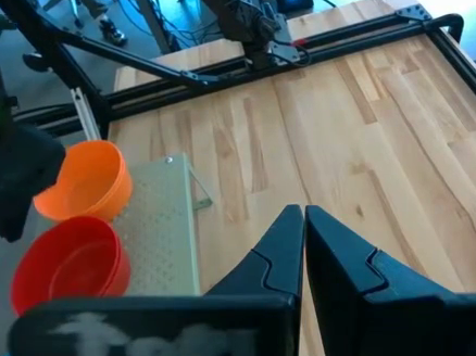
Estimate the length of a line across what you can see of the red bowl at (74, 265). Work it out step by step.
True span ≈ 12.1 cm
Edges: (15, 272), (124, 251)
Span in the image = √((124 - 15)² + (272 - 251)²) = 111 px
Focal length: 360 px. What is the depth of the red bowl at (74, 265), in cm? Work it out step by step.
Distance = focal length × true span / span in the image = 360 × 12.1 / 111 = 39.2 cm
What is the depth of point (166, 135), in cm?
72.9
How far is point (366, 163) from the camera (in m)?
0.603
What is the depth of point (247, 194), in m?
0.610
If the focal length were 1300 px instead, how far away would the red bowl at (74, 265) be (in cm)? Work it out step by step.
Distance = focal length × true span / span in the image = 1300 × 12.1 / 111 = 141.7 cm
